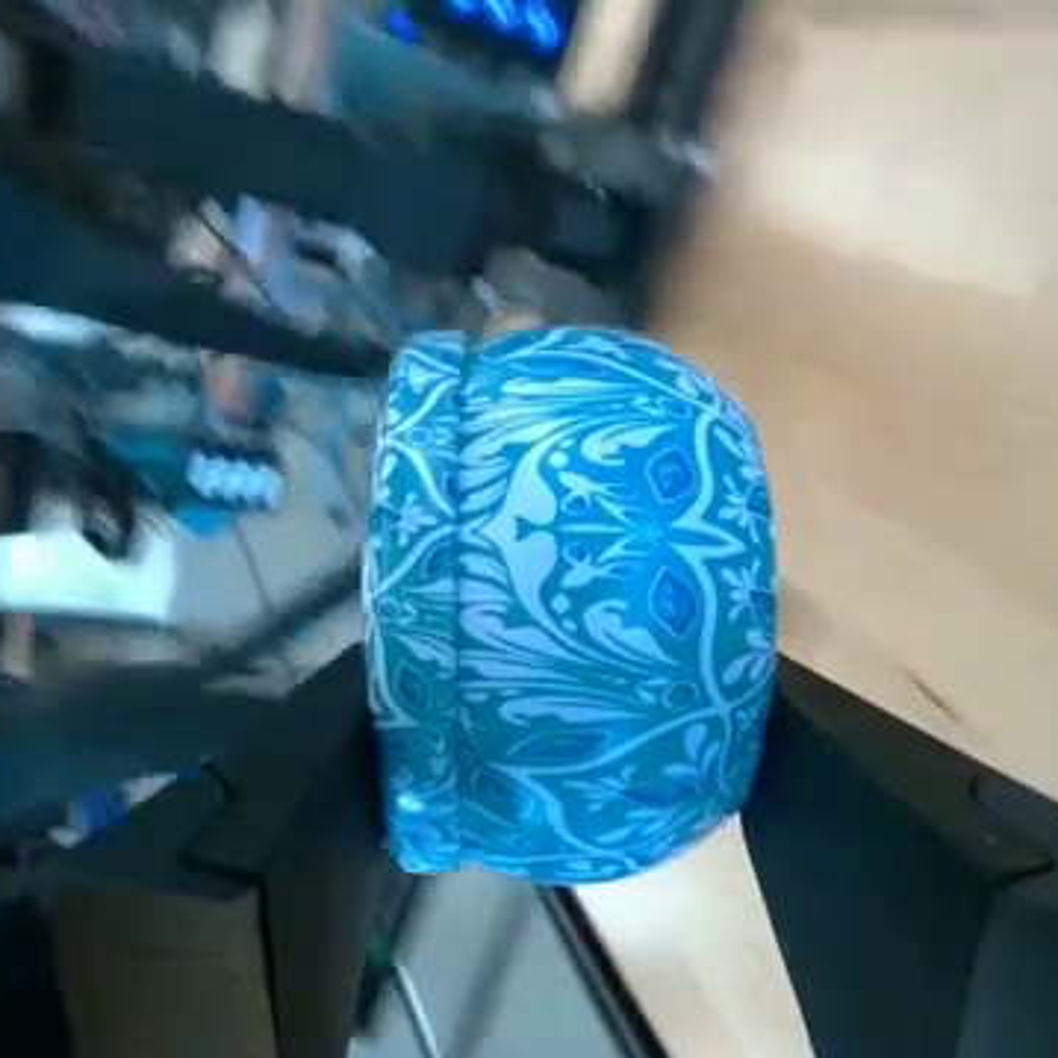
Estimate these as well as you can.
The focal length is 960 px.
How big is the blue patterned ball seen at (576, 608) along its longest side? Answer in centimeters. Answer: I'd say 5.6 cm.
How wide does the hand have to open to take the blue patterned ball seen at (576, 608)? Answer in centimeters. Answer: Roughly 3.7 cm.
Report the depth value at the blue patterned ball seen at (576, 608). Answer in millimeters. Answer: I'd estimate 83 mm.
